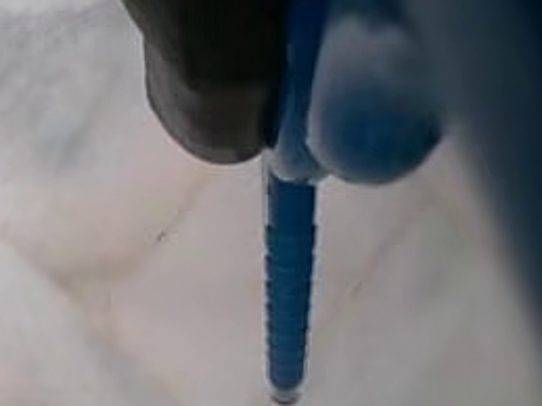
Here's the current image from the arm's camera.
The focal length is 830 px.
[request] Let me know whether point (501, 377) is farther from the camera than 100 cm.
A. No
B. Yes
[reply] A
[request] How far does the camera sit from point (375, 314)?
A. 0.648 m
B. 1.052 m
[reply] A
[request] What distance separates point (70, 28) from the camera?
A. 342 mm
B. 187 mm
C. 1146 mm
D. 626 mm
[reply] D
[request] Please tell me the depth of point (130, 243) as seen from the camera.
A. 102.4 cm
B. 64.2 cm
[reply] B
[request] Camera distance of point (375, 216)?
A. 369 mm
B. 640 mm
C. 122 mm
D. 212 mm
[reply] B
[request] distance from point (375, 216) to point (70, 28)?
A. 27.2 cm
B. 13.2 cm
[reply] A
